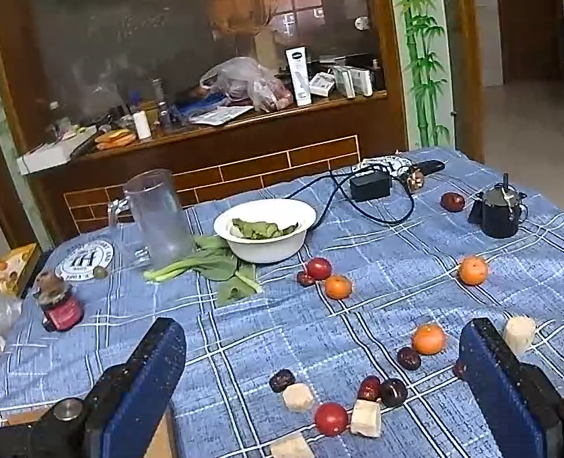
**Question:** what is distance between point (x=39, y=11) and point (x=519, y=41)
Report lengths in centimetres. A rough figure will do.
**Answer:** 480 centimetres

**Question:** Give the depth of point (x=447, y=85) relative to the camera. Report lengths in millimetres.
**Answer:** 1209 millimetres

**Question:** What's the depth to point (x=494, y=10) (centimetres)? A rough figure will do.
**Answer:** 380 centimetres

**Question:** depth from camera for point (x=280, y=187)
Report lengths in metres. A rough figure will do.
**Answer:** 0.84 metres

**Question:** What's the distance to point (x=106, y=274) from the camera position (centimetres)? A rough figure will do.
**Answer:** 67 centimetres

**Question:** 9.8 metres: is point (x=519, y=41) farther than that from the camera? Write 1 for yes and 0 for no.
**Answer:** 0

